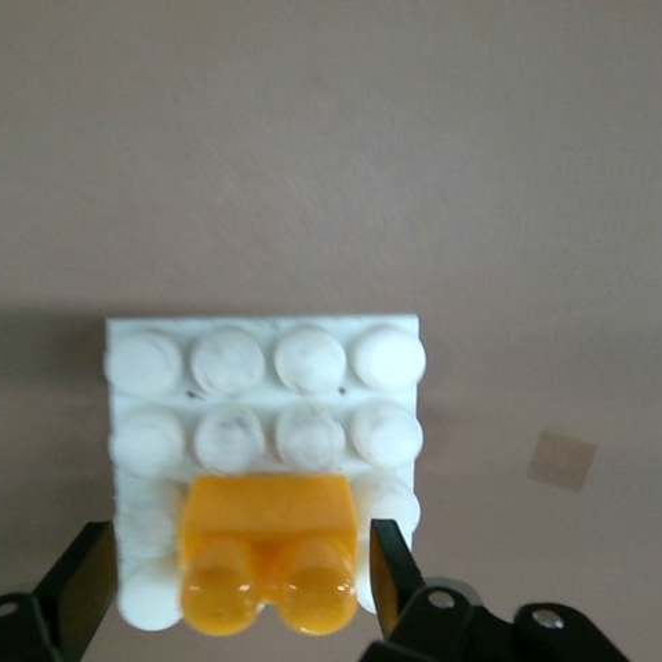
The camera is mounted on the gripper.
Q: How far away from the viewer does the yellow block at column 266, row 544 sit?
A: about 0.178 meters
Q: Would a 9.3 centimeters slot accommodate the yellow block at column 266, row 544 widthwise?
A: yes
